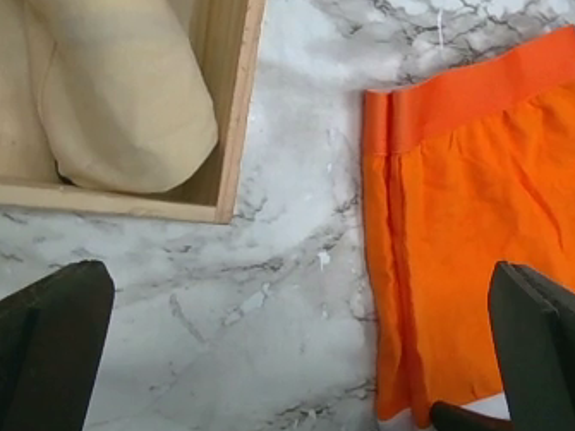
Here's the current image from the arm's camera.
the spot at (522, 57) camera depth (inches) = 14.1
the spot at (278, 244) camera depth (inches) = 12.2
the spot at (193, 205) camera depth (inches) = 9.1
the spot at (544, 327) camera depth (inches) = 4.3
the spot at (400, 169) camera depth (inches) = 12.7
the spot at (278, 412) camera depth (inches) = 12.7
